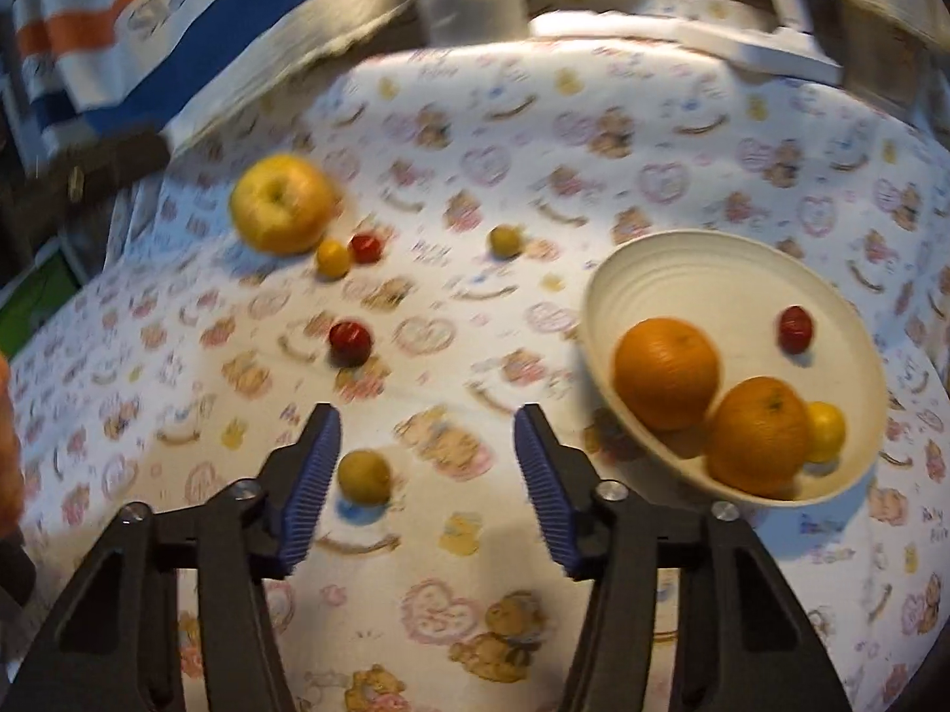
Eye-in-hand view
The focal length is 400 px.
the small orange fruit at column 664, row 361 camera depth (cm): 14
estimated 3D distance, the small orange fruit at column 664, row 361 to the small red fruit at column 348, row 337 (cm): 16
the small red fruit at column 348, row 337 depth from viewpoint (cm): 22
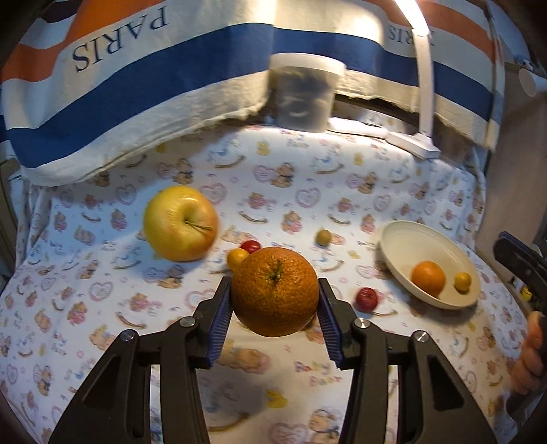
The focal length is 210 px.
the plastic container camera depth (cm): 21
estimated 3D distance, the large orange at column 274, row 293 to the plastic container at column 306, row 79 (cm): 25
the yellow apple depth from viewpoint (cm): 21
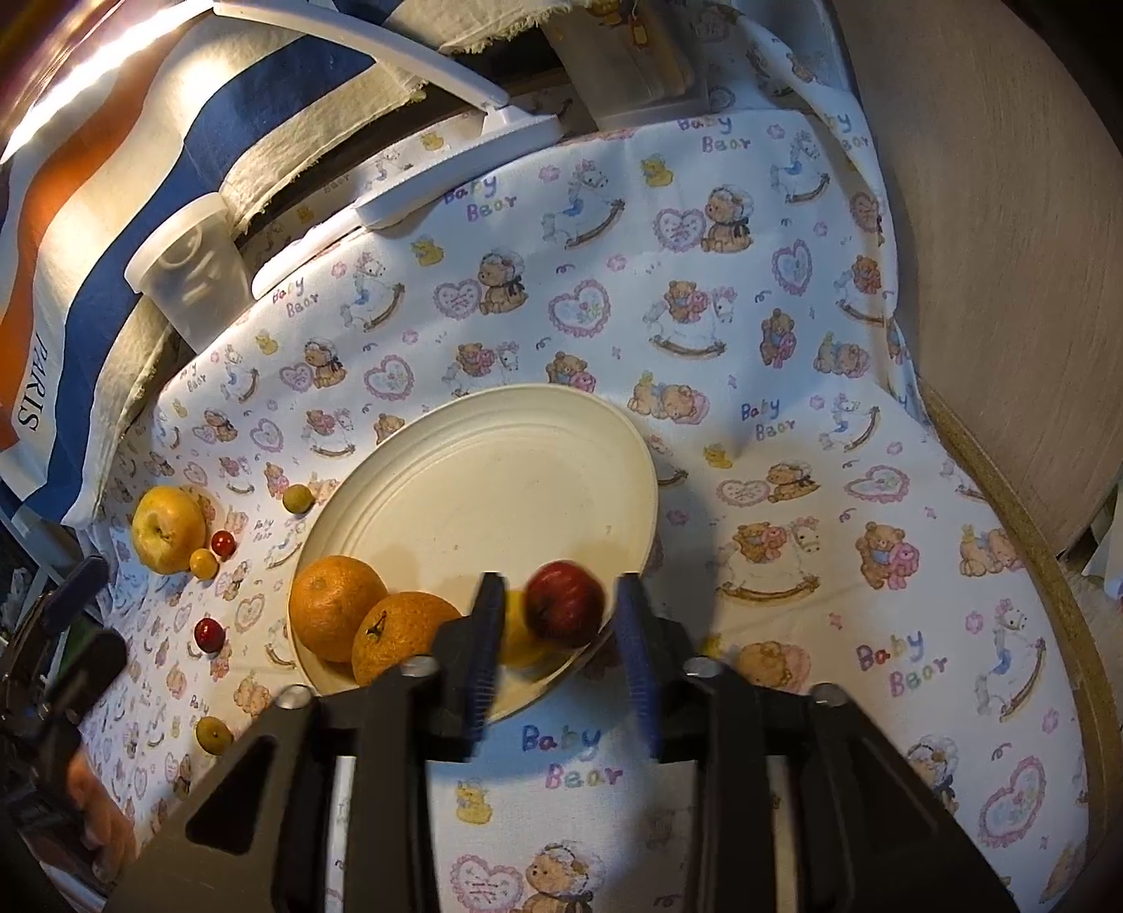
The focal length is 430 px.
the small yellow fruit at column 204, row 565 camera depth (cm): 27
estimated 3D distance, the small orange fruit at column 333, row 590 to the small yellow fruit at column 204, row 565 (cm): 24
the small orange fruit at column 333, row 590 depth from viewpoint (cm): 16
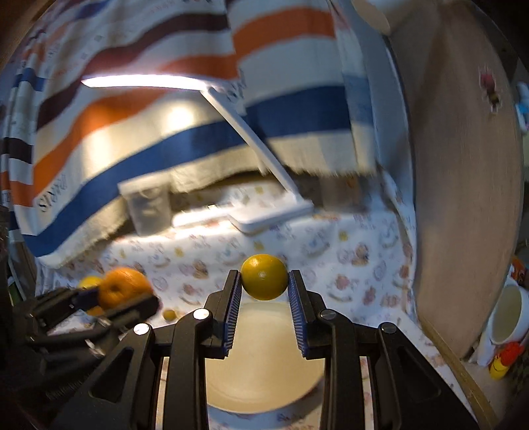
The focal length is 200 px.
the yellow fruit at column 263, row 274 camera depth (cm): 11
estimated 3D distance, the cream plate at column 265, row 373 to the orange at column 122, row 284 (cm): 19
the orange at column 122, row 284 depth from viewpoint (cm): 12
